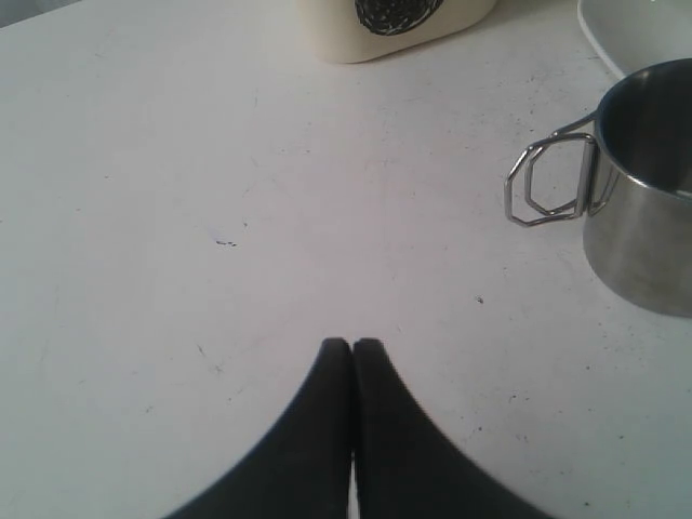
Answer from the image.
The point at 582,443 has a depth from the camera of 208mm.
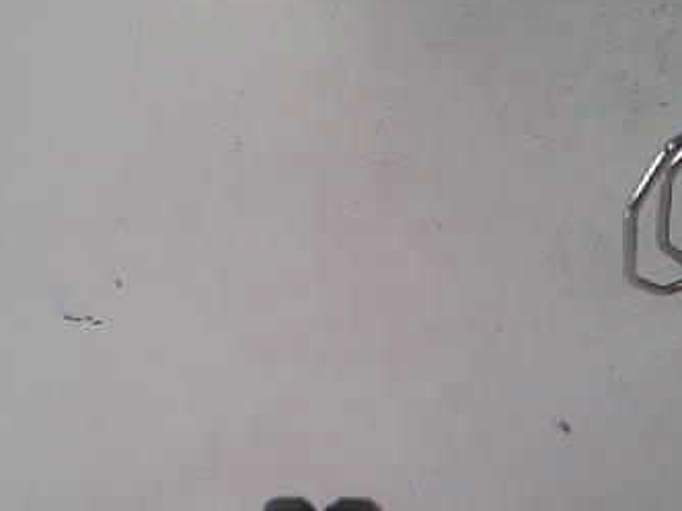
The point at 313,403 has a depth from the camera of 276mm.
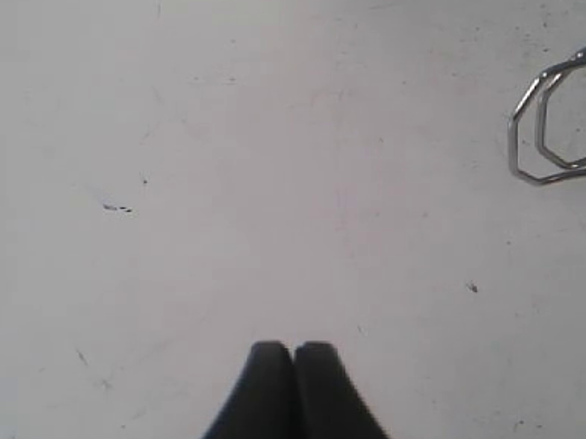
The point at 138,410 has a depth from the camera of 254mm.
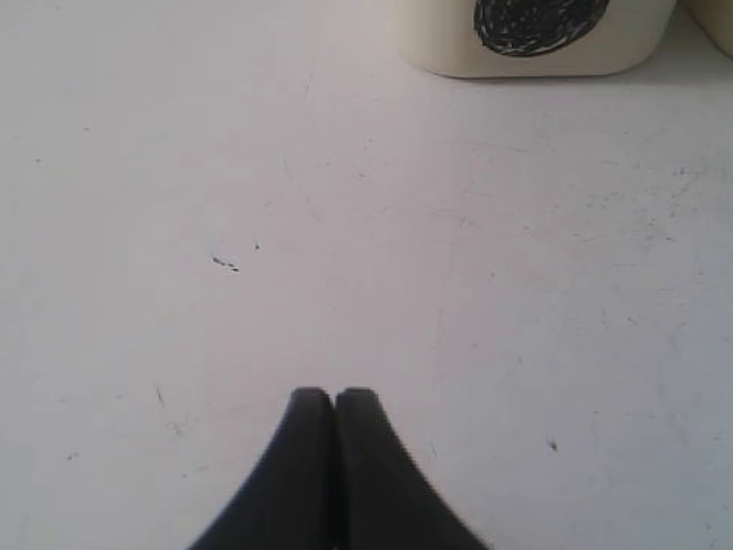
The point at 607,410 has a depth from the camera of 273mm.
